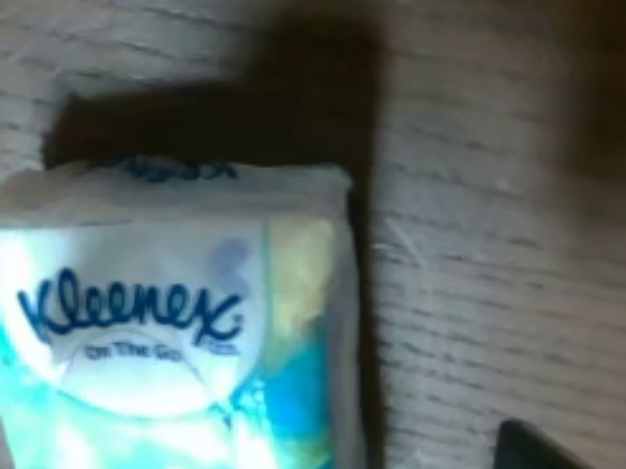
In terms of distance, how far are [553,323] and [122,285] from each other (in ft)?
0.215

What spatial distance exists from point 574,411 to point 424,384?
2.3 centimetres

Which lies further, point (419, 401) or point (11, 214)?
point (419, 401)

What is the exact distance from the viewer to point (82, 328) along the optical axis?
99mm

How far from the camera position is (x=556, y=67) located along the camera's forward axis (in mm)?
111

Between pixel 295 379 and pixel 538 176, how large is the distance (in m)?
0.045

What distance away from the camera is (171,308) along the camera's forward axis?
3.81 inches

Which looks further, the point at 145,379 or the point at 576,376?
the point at 576,376

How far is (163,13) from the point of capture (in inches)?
4.48

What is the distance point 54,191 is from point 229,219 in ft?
0.100

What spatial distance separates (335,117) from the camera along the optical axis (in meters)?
0.118

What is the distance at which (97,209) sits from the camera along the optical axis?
4.01 inches

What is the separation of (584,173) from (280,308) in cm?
4.8

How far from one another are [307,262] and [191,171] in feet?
0.094

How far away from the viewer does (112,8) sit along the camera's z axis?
114mm

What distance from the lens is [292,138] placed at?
0.120m

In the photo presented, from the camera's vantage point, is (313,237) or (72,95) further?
(72,95)

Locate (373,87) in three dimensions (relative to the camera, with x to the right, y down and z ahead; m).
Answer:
(0.008, -0.020, 0.115)

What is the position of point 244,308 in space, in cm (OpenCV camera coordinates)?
(-0.8, 0.8, 9.6)

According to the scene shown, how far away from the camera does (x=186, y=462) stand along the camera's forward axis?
4.10 inches

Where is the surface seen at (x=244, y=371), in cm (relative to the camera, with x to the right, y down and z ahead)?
(-0.8, 1.6, 9.8)
